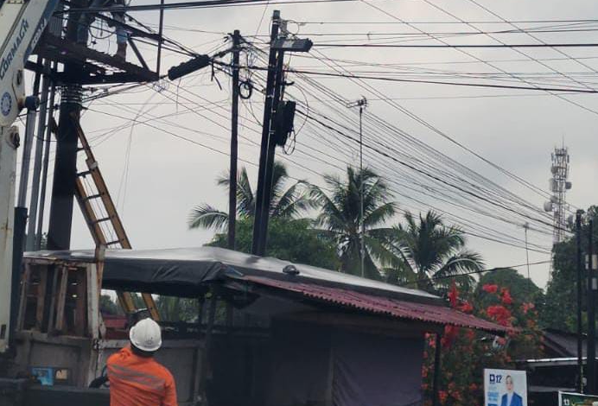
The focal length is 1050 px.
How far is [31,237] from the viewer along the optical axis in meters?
20.5

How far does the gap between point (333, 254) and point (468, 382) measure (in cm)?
1609

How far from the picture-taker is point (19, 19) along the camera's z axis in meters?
11.3

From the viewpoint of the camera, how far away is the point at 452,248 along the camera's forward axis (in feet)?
118

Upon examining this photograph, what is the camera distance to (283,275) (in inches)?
435

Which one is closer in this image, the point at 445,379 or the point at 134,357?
the point at 134,357

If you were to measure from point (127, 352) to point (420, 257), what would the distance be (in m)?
27.8

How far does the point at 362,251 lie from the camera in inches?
1394

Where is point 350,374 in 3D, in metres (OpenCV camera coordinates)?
(0.58, 1.94, 11.80)

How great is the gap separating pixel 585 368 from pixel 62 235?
52.6 ft

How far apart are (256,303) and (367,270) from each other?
23058 mm

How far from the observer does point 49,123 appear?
1935 centimetres

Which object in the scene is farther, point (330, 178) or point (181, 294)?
point (330, 178)

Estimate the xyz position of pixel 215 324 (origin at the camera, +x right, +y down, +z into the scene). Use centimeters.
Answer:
(-108, 157, 1350)

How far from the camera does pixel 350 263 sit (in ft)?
118

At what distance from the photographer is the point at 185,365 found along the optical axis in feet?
38.0

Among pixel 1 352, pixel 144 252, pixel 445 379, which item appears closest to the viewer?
pixel 1 352

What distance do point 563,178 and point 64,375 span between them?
239 feet

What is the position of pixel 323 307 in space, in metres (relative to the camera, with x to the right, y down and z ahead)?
(0.26, 1.09, 10.99)

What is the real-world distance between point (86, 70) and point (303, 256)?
1900cm

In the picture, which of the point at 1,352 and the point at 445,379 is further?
the point at 445,379

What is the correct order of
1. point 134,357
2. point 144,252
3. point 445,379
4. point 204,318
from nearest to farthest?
point 134,357 → point 144,252 → point 204,318 → point 445,379

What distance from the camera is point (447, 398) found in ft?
66.9
